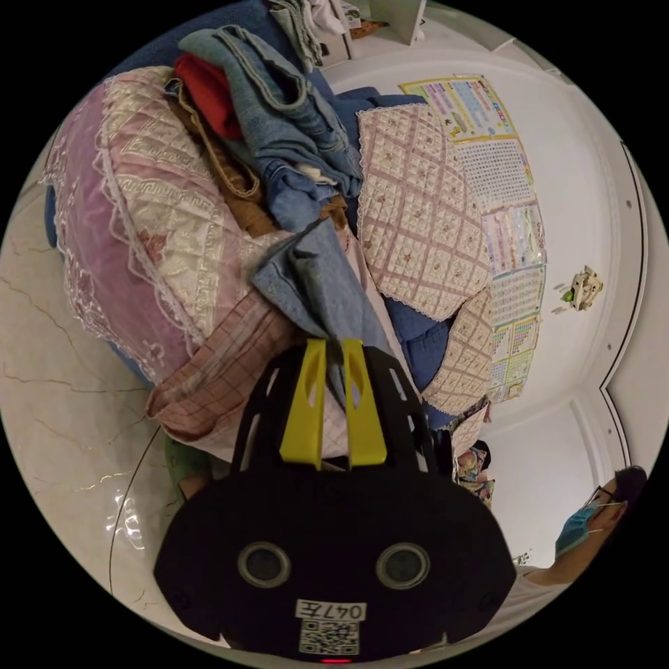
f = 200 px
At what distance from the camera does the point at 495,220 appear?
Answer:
1139mm
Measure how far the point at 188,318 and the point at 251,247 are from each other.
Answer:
134mm
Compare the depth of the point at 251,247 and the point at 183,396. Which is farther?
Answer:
the point at 251,247
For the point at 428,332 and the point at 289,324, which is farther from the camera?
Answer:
the point at 428,332
